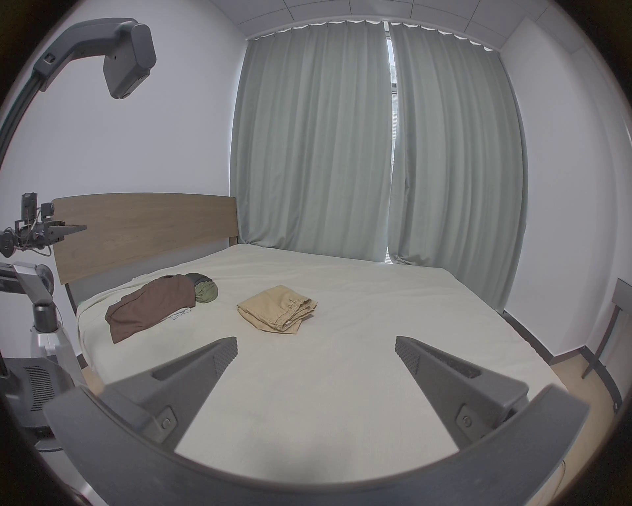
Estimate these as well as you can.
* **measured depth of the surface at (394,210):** 127.9 centimeters.
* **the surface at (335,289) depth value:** 84.6 centimeters.
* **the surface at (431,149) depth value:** 104.7 centimeters.
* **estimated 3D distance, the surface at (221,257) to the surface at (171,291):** 64.0 centimeters.
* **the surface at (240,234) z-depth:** 164.9 centimeters.
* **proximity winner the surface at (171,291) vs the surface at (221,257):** The surface at (171,291).
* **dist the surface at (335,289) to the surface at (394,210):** 86.1 centimeters.
